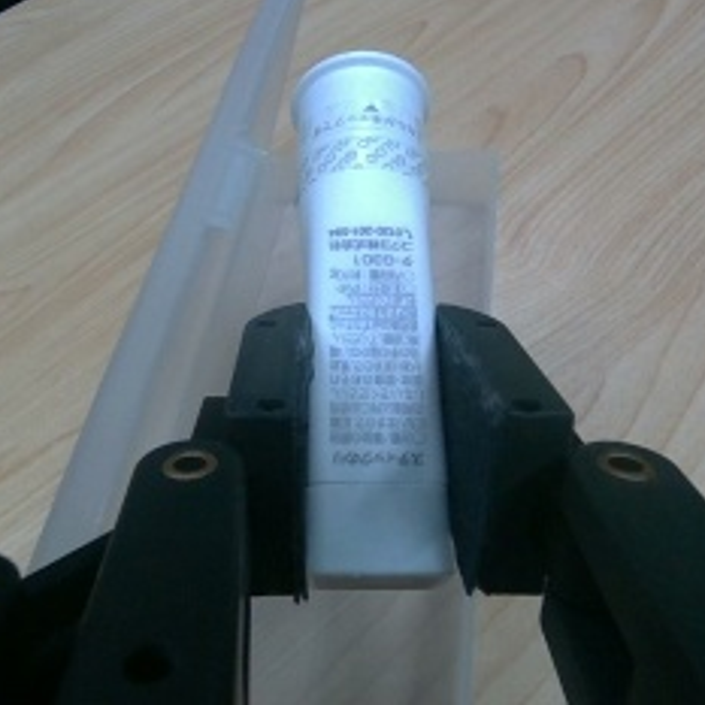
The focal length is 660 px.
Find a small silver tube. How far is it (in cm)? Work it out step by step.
Location: (364, 304)
Edges: (314, 320), (435, 318)
Size in pixels = sqrt((435 - 314)**2 + (320 - 318)**2) = 121 px
Physical size ~ 1.8 cm
Depth = focal length * physical size / size in pixels = 660 * 1.8 / 121 = 9.8 cm
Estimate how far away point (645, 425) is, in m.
0.16
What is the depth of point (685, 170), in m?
0.20
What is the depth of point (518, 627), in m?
0.14
